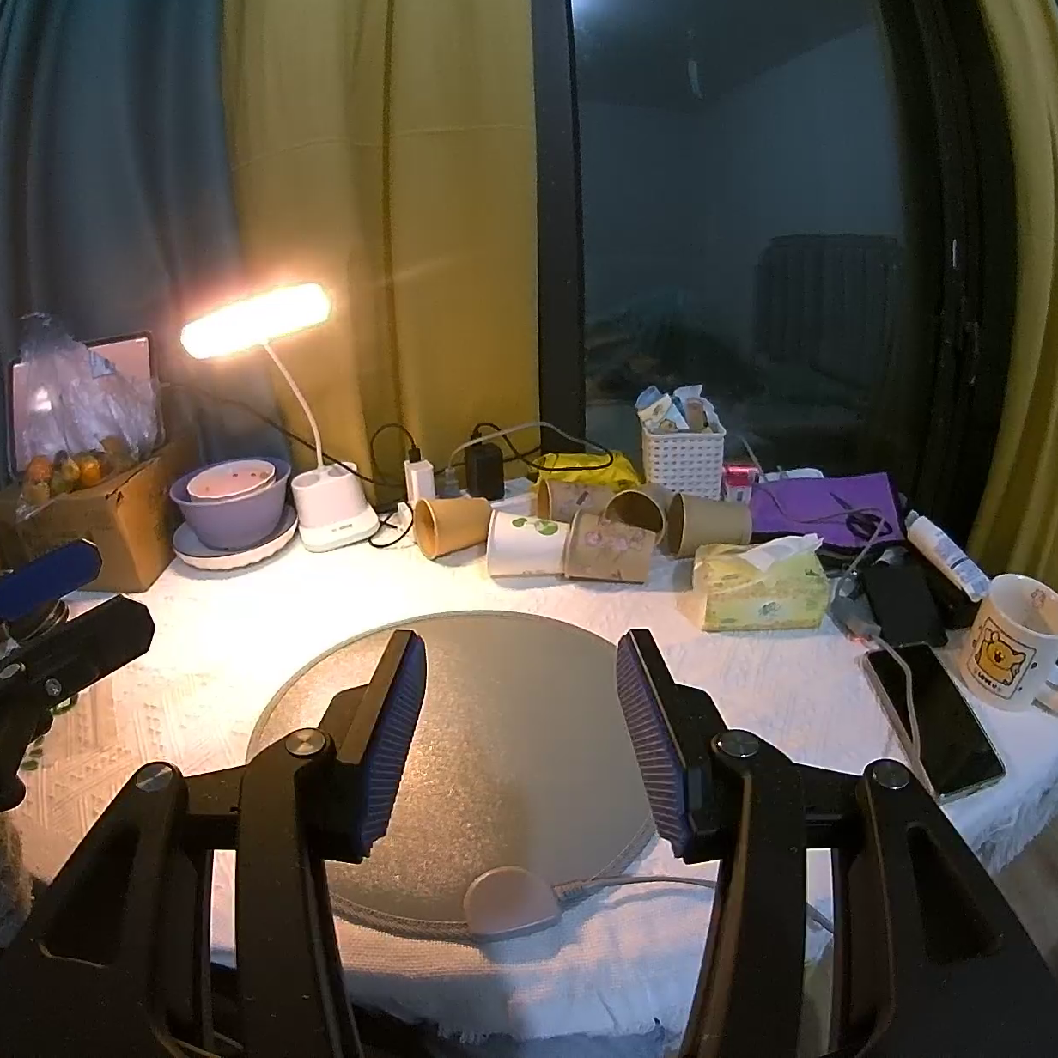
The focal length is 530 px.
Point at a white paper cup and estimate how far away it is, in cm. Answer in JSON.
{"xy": [525, 544], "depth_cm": 53.2}
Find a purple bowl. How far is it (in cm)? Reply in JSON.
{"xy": [243, 520], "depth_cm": 57.1}
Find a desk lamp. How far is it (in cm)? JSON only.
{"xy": [329, 497], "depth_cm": 64.8}
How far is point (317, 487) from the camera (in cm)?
63.7
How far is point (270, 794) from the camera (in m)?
0.063
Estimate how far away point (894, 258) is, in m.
0.810
